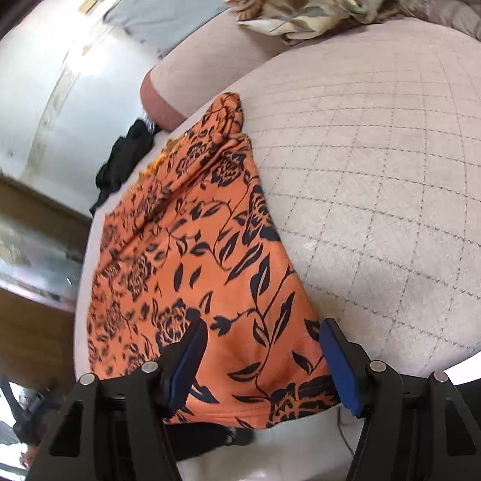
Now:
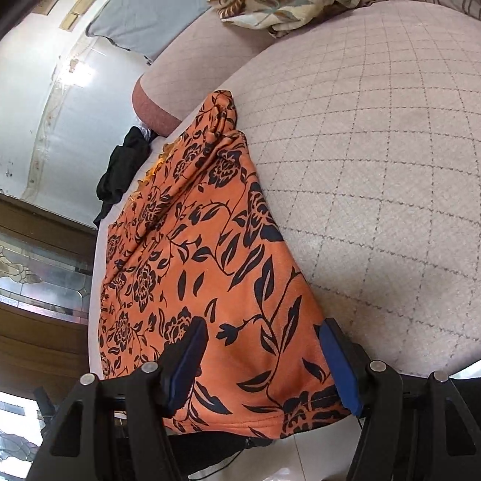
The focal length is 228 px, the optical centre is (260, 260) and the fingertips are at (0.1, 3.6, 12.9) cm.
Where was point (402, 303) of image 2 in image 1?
[387, 305]
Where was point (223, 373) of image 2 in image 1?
[213, 362]
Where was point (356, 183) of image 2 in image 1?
[353, 194]
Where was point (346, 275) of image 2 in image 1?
[336, 276]
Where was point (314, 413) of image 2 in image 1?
[300, 402]
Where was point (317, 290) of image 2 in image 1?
[309, 288]
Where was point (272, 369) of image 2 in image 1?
[263, 360]
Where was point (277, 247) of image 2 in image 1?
[274, 247]
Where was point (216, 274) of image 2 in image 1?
[213, 269]
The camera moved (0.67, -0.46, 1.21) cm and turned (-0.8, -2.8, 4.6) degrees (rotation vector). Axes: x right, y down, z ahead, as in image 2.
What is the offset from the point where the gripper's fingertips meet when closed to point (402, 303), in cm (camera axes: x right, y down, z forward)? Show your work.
Same point in image 1: (387, 305)
Lens distortion: too large to triangulate
Estimated depth ~ 11.0 cm
Right of the camera ~ 8.1 cm
Down from the camera ~ 2.5 cm
Offset = (right, down, depth) - fingertips = (8.1, 2.5, 11.0) - (0.1, 3.6, 12.9) = (8.0, -1.1, -1.9) cm
Between the fingers? no
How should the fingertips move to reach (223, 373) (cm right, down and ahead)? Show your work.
Same point in image 1: (213, 362)
Lens distortion: too large to triangulate
Estimated depth ~ 17.2 cm
Right of the camera ~ -3.1 cm
Down from the camera ~ 9.5 cm
Offset = (right, down, depth) - fingertips = (-3.1, 9.5, 17.2) - (0.1, 3.6, 12.9) = (-3.2, 5.9, 4.3) cm
Between the fingers? no
